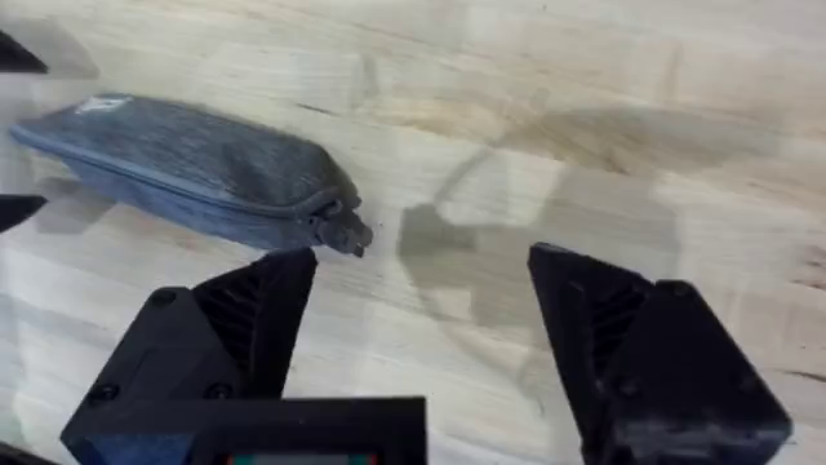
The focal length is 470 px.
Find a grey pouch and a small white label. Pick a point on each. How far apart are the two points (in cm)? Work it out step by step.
Grey pouch: pixel (225, 175), depth ≈ 30.1 cm
Small white label: pixel (98, 103), depth ≈ 34.9 cm
Gap in the image plane ≈ 12.7 cm
Depth gap = 34.9 - 30.1 = 4.8 cm
Distance = sqrt(gap in the image plane^2 + depth gap^2) = sqrt(12.7^2 + 4.8^2) = 13.6 cm
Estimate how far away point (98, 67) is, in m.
0.39
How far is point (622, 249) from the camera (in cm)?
33.0
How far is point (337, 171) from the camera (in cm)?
36.3
